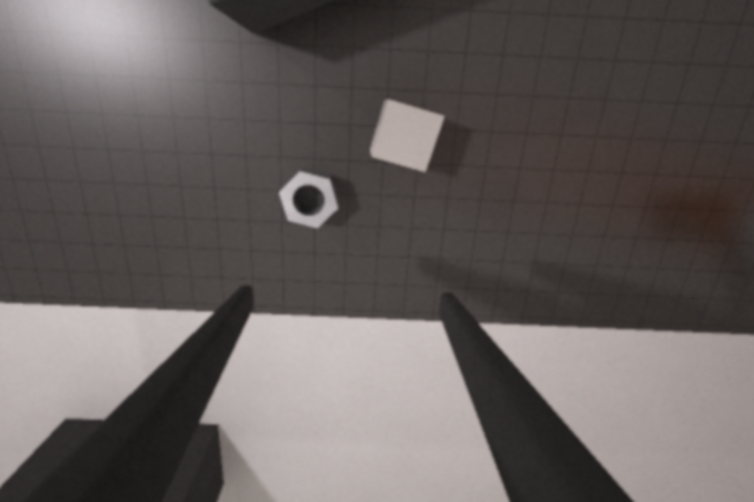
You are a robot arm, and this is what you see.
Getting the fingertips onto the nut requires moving one inch left, zero inches up and four inches forward.
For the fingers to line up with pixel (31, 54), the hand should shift seven inches left.
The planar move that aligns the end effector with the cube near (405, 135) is one inch right and two inches up.
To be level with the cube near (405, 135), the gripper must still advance three inches.
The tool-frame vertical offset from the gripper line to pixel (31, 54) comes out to four inches up.
